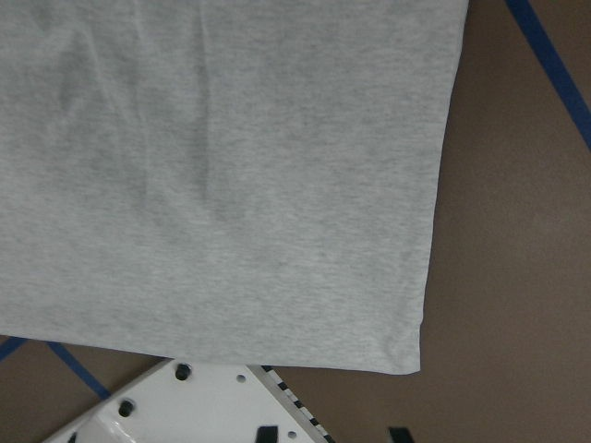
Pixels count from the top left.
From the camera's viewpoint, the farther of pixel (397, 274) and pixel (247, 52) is pixel (397, 274).
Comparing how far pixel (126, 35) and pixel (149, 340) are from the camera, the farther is pixel (149, 340).
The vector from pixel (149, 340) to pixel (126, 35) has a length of 0.206 metres.
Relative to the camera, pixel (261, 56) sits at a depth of 0.241 metres.
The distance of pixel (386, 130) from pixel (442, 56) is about 0.050 metres.
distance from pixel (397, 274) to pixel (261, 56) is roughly 0.160 metres
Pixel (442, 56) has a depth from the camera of 0.238 metres.
